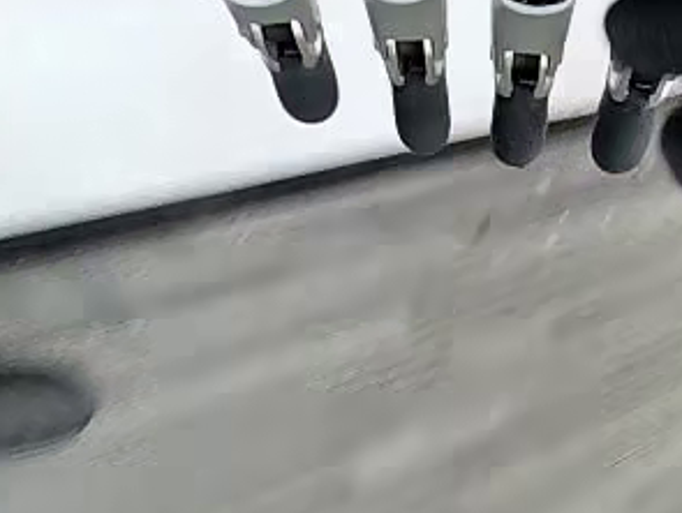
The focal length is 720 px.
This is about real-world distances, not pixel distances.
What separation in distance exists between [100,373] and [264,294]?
4.82 inches

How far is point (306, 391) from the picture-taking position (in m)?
0.56

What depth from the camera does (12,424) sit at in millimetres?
501

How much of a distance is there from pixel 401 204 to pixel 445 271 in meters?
0.07

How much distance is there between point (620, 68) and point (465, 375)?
485 millimetres

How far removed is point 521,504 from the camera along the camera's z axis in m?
0.59

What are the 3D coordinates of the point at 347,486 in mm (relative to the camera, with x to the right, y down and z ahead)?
(5, 178, 553)

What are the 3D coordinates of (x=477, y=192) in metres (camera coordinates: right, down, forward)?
(0.121, -0.057, 0.640)

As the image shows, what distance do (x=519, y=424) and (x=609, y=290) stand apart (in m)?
0.17

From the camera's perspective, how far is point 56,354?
51.7 cm

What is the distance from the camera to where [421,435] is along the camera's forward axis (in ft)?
1.90

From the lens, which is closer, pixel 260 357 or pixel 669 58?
pixel 669 58

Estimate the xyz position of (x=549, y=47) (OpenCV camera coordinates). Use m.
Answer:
(0.042, -0.043, 0.147)

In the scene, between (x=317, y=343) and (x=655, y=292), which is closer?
(x=317, y=343)

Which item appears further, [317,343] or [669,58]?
[317,343]

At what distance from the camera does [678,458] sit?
65.8 cm

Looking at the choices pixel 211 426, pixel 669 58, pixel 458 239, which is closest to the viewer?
pixel 669 58

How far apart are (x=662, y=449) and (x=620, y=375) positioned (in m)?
0.09

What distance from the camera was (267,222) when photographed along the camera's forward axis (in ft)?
1.89

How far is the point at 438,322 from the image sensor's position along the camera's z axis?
23.72 inches

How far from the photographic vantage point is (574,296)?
0.65 meters

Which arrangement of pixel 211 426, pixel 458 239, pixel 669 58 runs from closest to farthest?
pixel 669 58
pixel 211 426
pixel 458 239

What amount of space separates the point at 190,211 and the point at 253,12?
17.35 inches
